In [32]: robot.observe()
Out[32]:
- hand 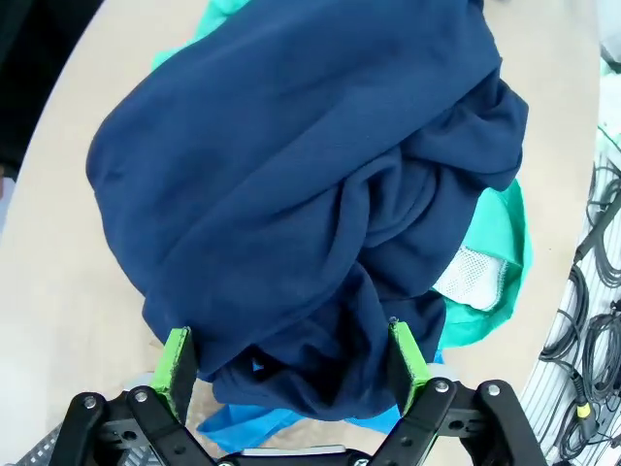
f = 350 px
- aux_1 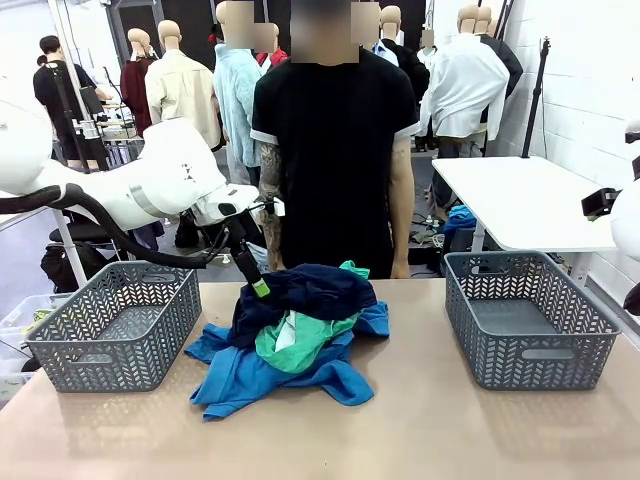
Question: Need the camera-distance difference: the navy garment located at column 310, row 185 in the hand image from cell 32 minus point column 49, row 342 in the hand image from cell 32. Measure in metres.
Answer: Depth difference is -0.134 m.

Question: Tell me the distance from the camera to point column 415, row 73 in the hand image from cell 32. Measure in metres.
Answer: Somewhere near 0.128 m.

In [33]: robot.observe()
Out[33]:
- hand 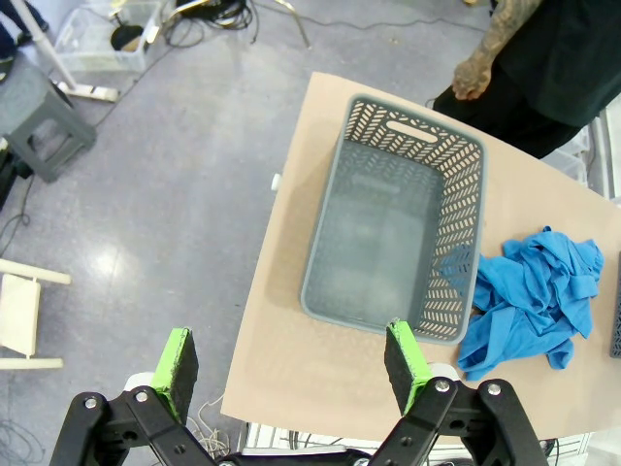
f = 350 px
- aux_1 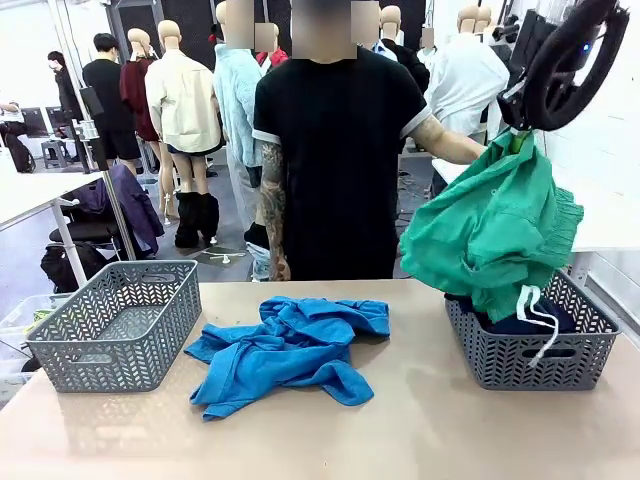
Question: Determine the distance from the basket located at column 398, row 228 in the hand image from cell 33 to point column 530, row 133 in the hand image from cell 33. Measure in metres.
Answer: Around 0.562 m, point to point.

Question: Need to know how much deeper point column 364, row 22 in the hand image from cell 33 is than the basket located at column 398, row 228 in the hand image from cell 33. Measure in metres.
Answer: It's 1.118 m farther away.

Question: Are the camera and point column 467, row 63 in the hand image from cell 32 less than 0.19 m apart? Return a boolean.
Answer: True

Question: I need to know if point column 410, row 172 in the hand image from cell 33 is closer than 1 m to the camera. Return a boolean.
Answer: True

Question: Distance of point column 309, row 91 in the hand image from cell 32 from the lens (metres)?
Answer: Maybe 0.133 m.

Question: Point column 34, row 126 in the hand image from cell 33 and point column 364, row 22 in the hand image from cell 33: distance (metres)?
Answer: 1.681 m

